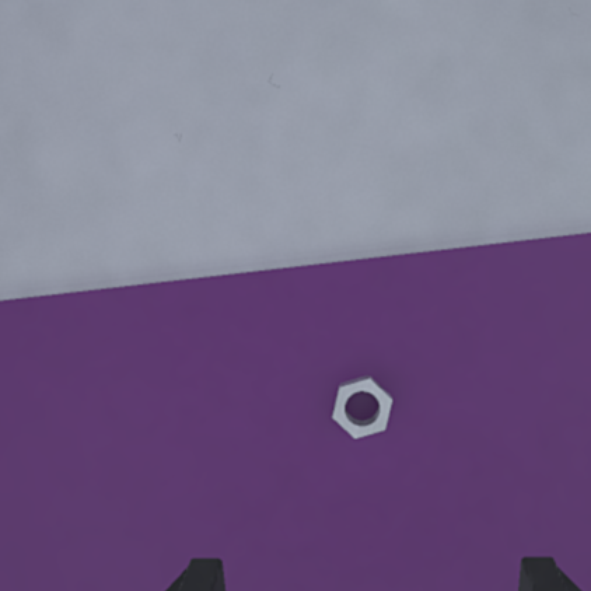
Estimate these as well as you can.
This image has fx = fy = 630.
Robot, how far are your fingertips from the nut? 0.079 m.
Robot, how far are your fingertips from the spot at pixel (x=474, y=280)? 0.106 m.
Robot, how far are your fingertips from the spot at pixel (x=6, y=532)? 0.143 m.
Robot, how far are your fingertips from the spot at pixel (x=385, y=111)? 0.137 m.
